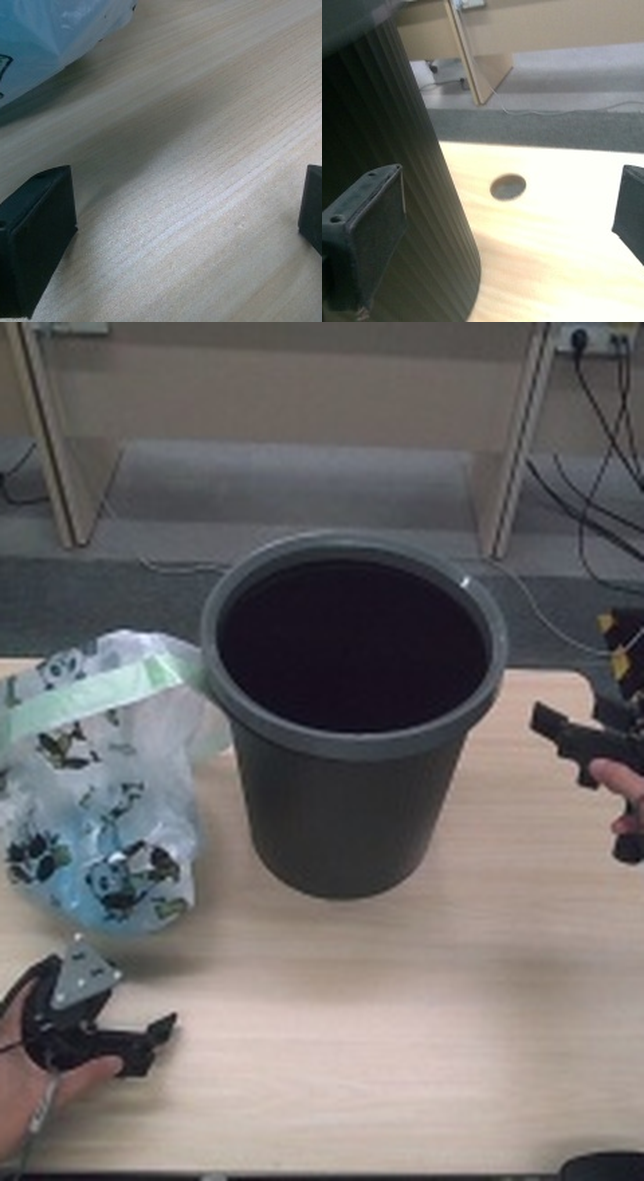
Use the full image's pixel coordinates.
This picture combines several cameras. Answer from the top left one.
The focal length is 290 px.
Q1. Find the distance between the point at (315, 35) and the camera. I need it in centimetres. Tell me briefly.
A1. The depth is 16 cm.

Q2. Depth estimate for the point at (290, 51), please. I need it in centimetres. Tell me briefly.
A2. Estimated at 15 cm.

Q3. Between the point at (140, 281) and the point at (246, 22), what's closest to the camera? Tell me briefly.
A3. It's the point at (140, 281).

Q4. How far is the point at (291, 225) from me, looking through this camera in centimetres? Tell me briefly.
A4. I'd estimate 10 cm.

